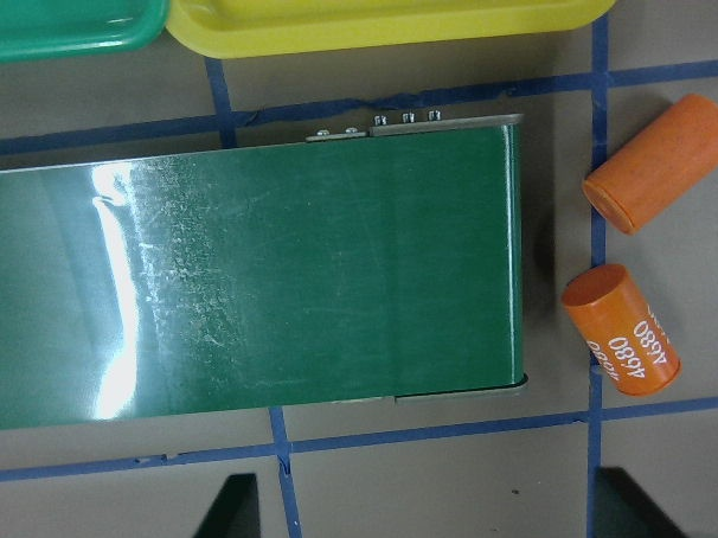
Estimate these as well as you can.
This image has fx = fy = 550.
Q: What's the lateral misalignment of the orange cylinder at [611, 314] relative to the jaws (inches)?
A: Right: 5.2 inches
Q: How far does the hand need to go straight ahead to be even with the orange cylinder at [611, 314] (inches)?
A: 7.4 inches
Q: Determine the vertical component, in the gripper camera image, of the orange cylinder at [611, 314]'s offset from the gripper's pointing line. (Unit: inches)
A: Up: 0.7 inches
